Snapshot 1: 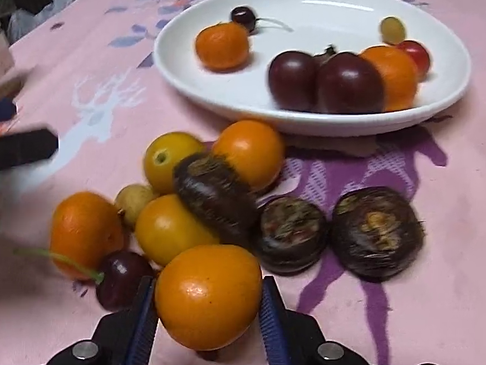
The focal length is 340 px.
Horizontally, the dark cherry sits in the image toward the right.
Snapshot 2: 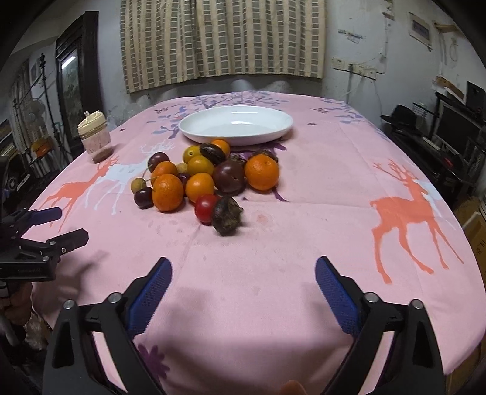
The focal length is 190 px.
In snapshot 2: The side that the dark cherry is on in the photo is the left.
